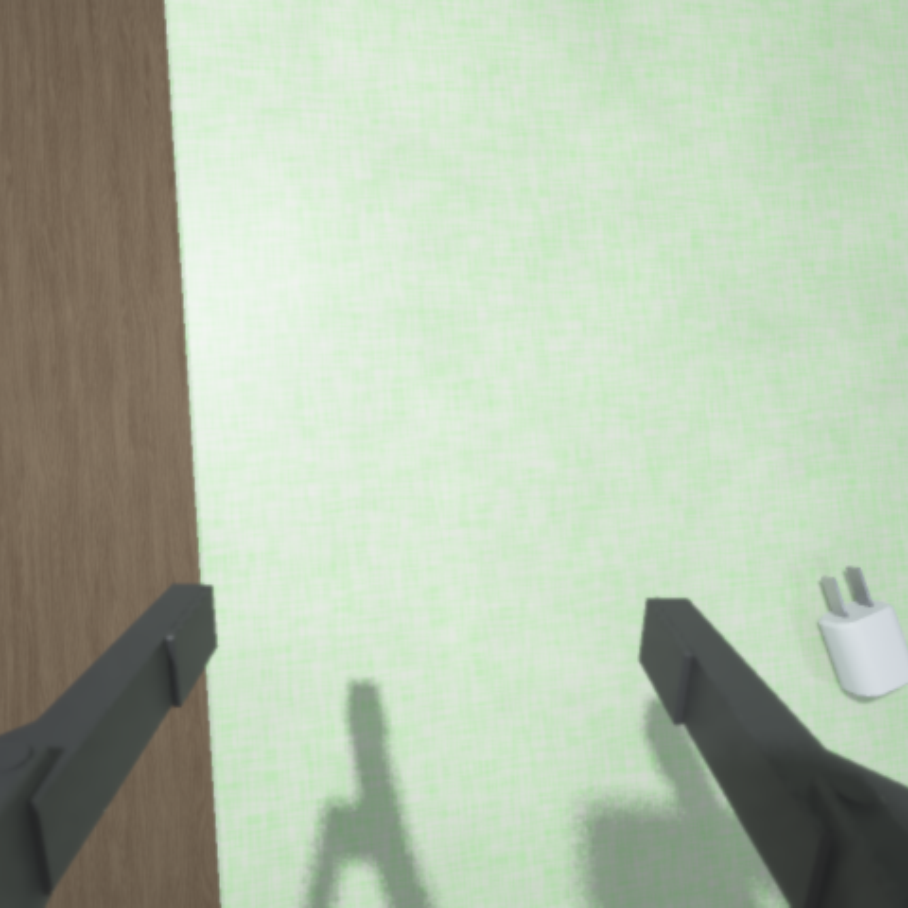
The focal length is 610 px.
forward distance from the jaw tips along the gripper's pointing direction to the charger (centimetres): 11.1
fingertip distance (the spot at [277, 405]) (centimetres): 13.8
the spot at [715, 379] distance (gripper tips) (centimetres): 20.2
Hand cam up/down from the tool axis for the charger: down
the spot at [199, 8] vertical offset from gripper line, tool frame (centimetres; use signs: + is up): 18.0
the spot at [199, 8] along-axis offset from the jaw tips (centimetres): 16.8
